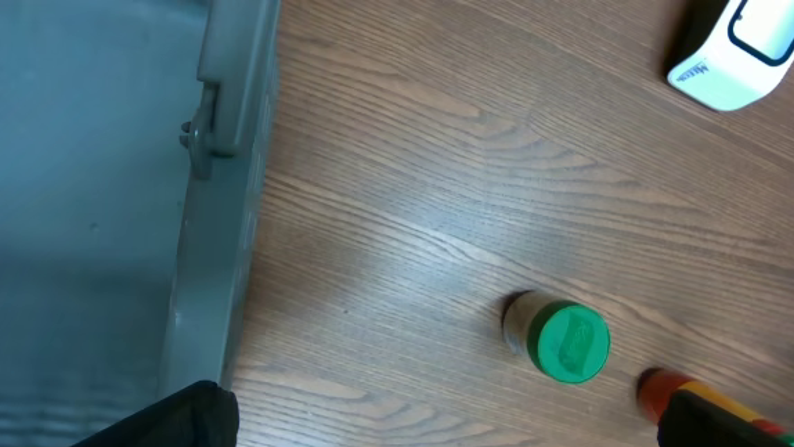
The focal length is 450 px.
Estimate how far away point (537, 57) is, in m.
0.435
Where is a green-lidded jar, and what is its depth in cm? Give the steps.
Pixel: (555, 330)
Edges: (506, 310), (606, 360)
Apparent span = sqrt((606 - 506)**2 + (360 - 310)**2) = 112 px
Real span ~ 9.8 cm
Distance from the camera = focal length * real span / apparent span = 450 * 9.8 / 112 = 39.4 cm
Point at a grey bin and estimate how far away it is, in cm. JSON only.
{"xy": [130, 206], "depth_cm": 35.9}
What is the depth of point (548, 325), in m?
0.359
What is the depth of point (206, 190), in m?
0.128
